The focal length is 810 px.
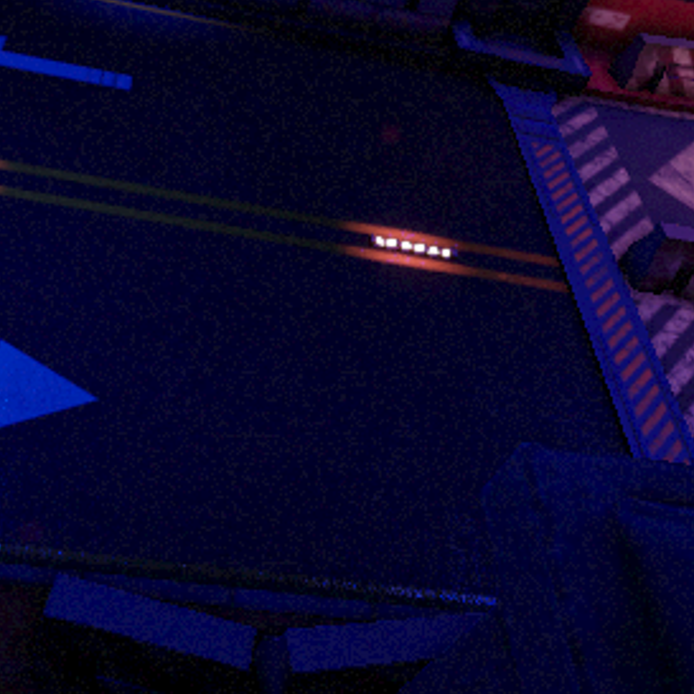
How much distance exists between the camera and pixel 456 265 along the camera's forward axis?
10890 millimetres

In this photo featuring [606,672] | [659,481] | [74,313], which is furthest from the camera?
[74,313]

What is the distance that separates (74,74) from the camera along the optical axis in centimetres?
1100

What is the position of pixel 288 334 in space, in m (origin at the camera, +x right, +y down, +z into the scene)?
(-0.72, -0.16, 9.18)

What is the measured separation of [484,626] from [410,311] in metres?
6.08

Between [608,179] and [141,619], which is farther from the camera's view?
[608,179]

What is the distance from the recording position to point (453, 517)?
329 inches

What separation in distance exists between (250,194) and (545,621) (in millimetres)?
8145

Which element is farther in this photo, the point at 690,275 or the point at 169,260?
the point at 690,275

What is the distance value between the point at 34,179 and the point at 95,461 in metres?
4.02

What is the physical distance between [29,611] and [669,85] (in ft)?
46.9

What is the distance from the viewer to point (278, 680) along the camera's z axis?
19.8 feet

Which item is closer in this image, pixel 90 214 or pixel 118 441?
pixel 118 441

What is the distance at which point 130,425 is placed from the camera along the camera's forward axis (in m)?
7.76

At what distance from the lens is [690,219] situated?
1339 cm

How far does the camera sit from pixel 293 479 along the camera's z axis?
8008 millimetres

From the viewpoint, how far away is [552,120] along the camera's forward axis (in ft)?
46.0

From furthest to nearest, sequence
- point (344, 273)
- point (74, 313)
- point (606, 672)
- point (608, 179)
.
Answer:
point (608, 179) → point (344, 273) → point (74, 313) → point (606, 672)

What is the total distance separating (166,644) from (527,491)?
3197 mm

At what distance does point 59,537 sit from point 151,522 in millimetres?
813

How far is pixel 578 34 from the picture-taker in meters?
16.0

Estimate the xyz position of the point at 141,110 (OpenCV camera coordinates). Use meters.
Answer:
(-2.92, -3.32, 10.94)

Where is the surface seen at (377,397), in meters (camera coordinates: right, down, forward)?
(0.26, 0.53, 9.01)
